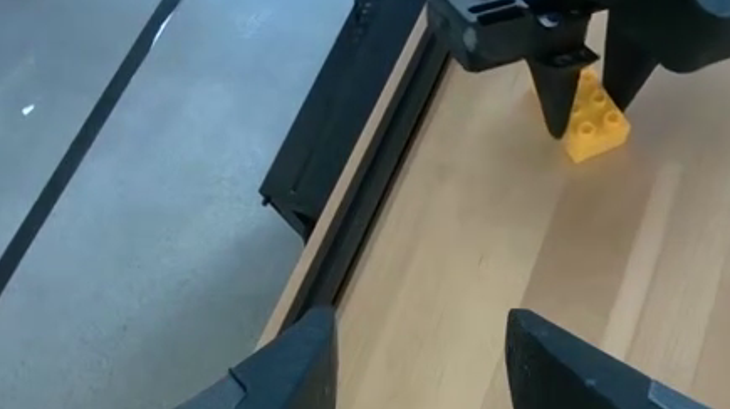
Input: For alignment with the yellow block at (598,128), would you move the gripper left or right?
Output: Right.
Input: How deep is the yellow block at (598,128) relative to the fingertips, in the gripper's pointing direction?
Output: Around 0.237 metres.
